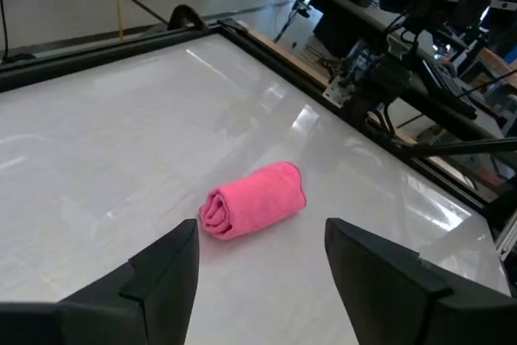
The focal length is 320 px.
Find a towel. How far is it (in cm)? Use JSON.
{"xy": [252, 202], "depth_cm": 33.3}
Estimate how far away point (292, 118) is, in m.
0.603
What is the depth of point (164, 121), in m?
0.431
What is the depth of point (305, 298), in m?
0.339
